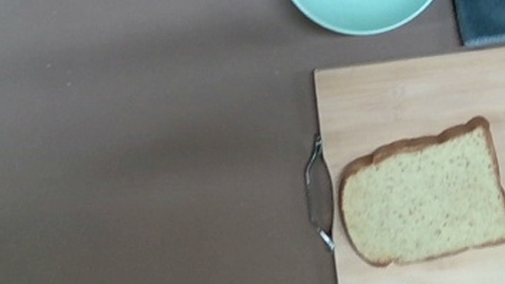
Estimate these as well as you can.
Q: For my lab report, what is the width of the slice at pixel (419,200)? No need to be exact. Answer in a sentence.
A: It's about 6 inches across.
